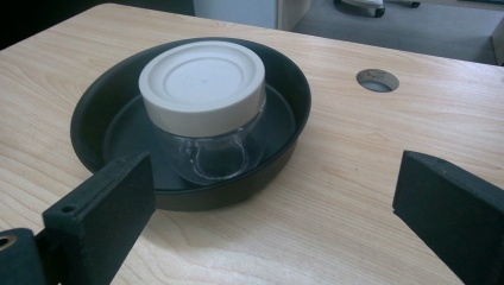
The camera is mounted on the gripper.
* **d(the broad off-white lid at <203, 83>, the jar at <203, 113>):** 4 cm
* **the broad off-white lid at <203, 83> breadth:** 7 cm
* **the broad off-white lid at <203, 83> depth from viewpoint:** 17 cm
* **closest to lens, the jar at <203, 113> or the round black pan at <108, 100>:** The jar
